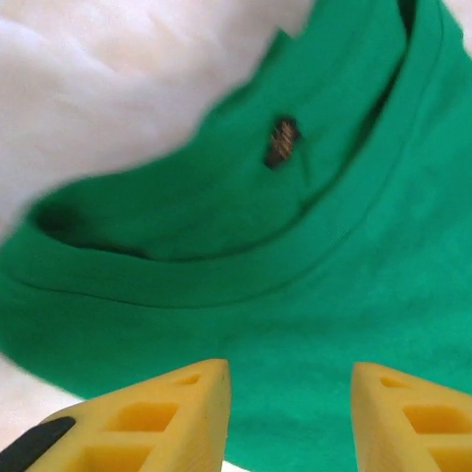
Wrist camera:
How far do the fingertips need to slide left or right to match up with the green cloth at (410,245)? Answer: The side offset from the fingertips to the green cloth at (410,245) works out to 2 inches right.
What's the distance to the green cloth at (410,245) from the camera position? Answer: The depth of the green cloth at (410,245) is 7 inches.
